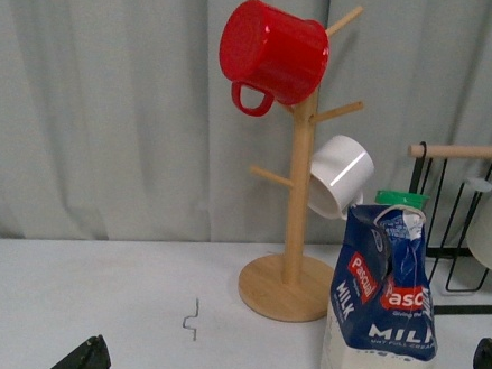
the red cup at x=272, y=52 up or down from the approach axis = up
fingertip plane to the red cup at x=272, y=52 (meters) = 0.301
